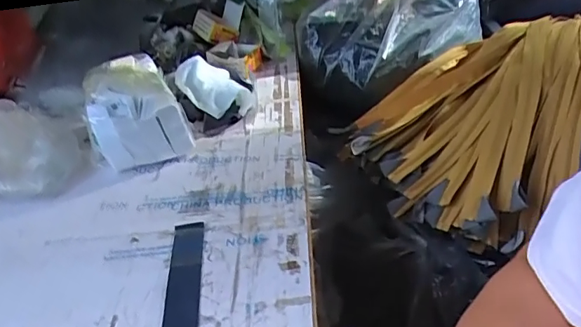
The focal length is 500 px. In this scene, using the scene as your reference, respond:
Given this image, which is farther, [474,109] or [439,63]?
[439,63]

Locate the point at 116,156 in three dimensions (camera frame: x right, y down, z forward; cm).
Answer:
(-25.6, -1.1, 73.2)

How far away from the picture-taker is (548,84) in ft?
2.623

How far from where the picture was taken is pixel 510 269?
38.9cm

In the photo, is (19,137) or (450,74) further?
(450,74)

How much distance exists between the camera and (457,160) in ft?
2.725

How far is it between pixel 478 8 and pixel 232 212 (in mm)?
715

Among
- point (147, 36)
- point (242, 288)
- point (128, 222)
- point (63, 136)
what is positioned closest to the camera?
point (242, 288)

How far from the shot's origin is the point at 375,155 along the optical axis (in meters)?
0.915

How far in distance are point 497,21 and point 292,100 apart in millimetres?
676

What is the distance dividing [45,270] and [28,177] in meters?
0.158

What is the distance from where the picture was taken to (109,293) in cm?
56.3

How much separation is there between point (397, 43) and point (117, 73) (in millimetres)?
513

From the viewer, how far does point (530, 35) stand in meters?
0.875

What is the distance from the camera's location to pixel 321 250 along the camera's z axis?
0.850m

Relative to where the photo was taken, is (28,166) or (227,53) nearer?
(28,166)

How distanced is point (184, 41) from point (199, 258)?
1.997 feet

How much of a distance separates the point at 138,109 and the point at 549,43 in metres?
0.674

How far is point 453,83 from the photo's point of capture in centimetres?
89.7

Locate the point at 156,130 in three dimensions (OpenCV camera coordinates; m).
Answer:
(-0.195, -0.049, 0.722)

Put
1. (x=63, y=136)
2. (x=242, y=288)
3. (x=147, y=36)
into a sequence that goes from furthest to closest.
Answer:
(x=147, y=36) → (x=63, y=136) → (x=242, y=288)

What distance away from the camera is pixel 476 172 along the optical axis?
0.807 m

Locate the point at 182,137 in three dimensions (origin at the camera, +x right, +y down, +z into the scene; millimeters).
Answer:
(-162, -38, 741)
